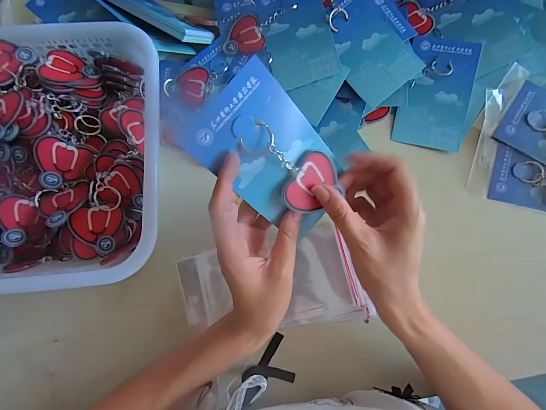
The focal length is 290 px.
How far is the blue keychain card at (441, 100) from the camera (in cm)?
35.5
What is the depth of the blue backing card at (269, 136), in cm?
22.3
